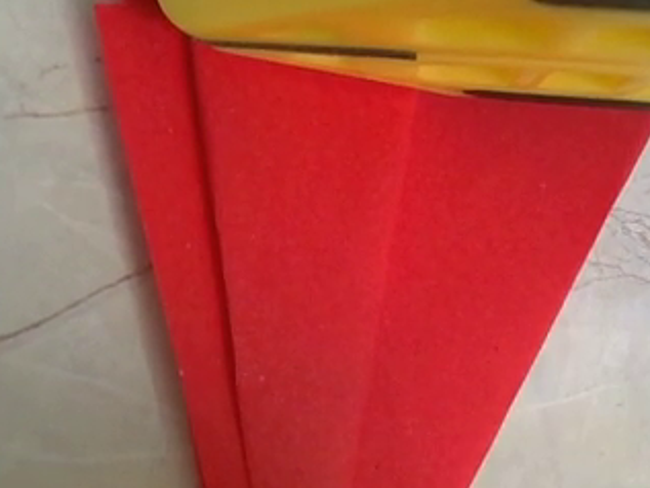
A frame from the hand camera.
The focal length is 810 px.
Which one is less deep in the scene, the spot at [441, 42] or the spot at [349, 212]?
spot at [441, 42]
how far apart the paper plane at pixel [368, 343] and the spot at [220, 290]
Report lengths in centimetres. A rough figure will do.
2
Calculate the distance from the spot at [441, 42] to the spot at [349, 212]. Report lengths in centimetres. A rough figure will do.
3
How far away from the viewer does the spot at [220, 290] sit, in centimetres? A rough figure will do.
8
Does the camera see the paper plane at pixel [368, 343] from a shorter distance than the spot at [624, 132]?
yes
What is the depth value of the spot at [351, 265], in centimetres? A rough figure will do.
9
